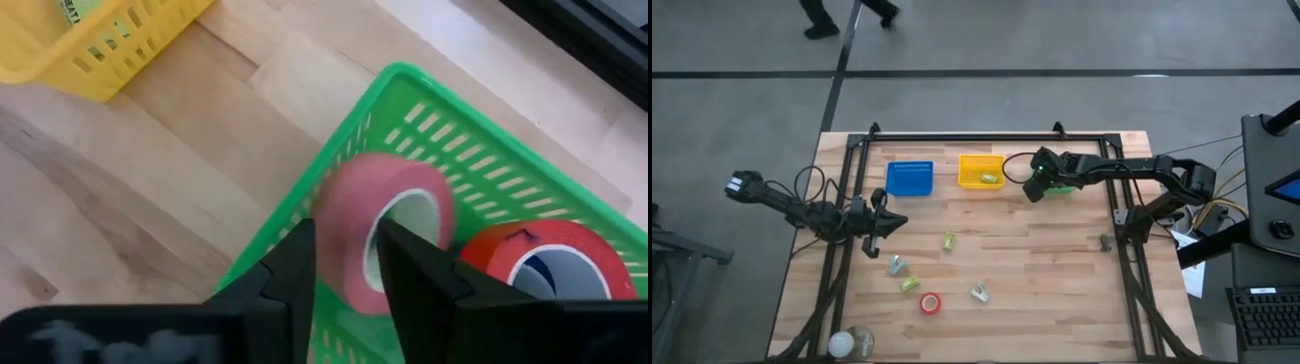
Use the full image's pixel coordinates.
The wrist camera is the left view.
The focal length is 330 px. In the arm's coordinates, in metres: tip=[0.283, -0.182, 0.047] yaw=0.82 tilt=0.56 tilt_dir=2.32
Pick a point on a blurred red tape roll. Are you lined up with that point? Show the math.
Blurred red tape roll: at (349, 218)
Spot straight below the gripper: (352, 237)
Gap right in the picture: about 0.000 m
Gap up in the picture: about 0.006 m
Picture right, in the arm's axes = (cos(yaw), sin(yaw)) = (cos(0.82), sin(0.82)) = (0.682, 0.731)
Picture up, in the arm's axes = (-sin(yaw), cos(yaw)) = (-0.731, 0.682)
Move = gap right * picture right + gap up * picture up = 0.000 * (0.682, 0.731) + 0.006 * (-0.731, 0.682) = (-0.004, 0.004) m
Target = tip + move = (0.283, -0.182) + (-0.004, 0.004) = (0.279, -0.178) m
Length of the move = sqrt((-0.004)^2 + 0.004^2) = 0.006 m
Lined up (within 0.02 m)? 0.006 < 0.02, so yes
